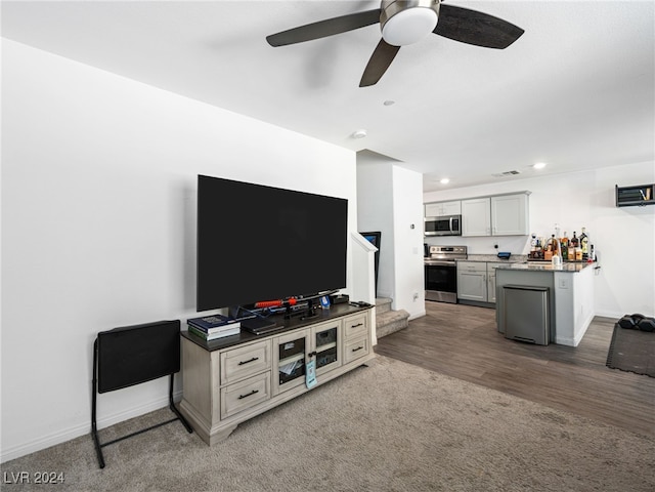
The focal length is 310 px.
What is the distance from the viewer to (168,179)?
94.7 inches

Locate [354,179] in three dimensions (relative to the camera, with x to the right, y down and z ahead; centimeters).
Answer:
(35, -84, 392)

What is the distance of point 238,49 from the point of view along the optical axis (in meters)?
1.95

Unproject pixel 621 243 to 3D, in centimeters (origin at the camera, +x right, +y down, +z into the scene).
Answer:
(469, -4, 489)

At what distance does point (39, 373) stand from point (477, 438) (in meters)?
2.77

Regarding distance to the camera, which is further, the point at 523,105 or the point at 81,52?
the point at 523,105

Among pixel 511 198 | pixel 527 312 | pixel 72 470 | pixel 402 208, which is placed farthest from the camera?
pixel 511 198

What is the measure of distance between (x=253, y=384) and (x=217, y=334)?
43 centimetres

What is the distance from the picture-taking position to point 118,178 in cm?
219

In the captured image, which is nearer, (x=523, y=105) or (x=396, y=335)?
(x=523, y=105)

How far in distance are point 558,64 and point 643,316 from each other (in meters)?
4.48

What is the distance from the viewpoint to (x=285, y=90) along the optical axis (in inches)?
95.9

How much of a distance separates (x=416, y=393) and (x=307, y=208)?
180cm

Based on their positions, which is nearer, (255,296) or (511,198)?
(255,296)

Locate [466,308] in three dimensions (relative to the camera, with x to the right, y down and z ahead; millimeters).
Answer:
(2602, 1162, 5754)

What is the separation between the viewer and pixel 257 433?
2029 mm

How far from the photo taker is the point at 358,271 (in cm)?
374

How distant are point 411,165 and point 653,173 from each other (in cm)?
364

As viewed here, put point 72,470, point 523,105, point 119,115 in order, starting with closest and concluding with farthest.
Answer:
point 72,470
point 119,115
point 523,105

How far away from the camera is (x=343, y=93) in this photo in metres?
2.49

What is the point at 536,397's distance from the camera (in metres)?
2.44

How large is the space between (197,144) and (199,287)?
4.07 ft

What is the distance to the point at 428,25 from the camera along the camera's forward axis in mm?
1383
